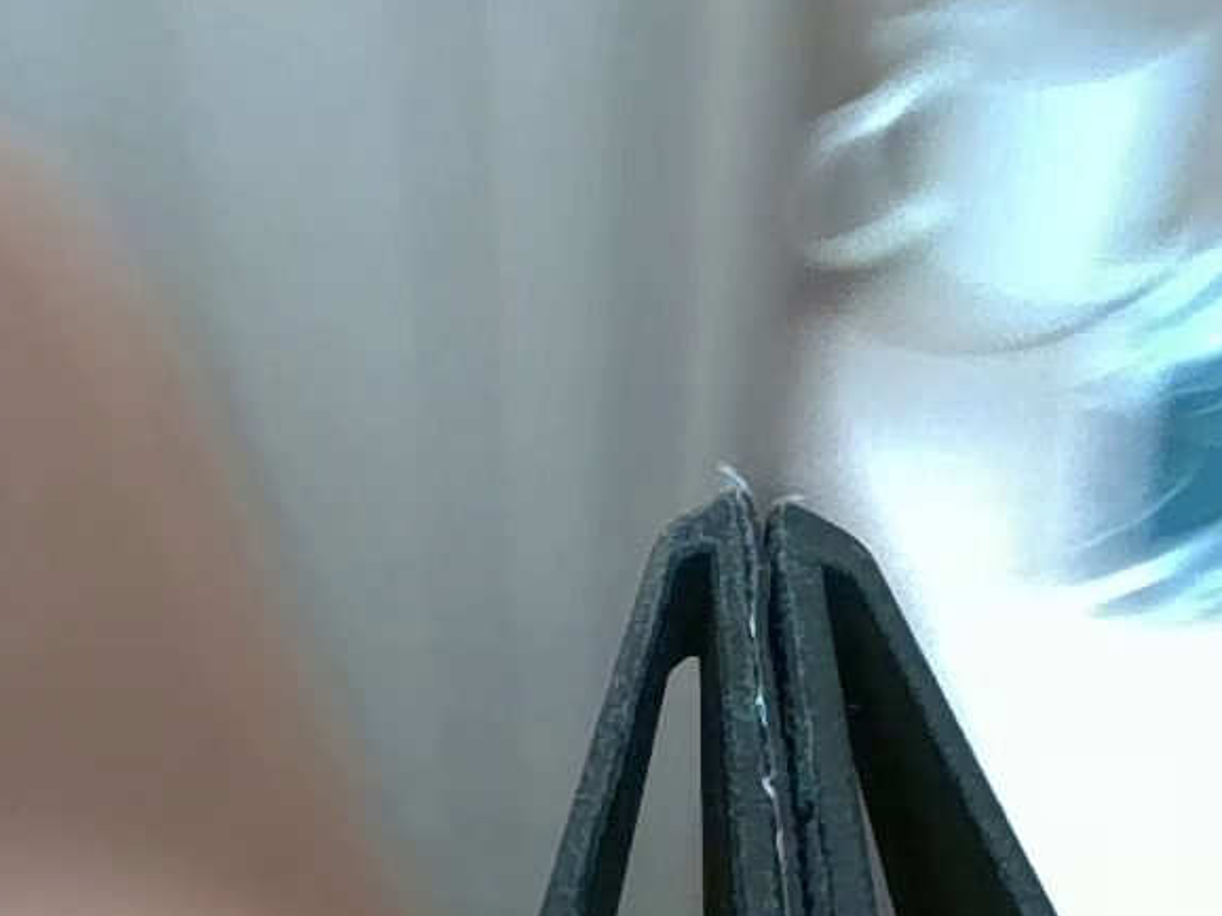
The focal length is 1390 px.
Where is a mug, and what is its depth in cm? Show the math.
Pixel: (1033, 102)
Endpoints: (844, 108), (1173, 194)
Apparent size = √((1173 − 844)² + (194 − 108)²) = 340 px
Actual size ≈ 11.1 cm
Depth = focal length × actual size / apparent size = 1390 × 11.1 / 340 = 45.4 cm
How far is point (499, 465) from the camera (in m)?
0.68
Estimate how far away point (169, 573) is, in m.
0.57
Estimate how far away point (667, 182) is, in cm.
58.4
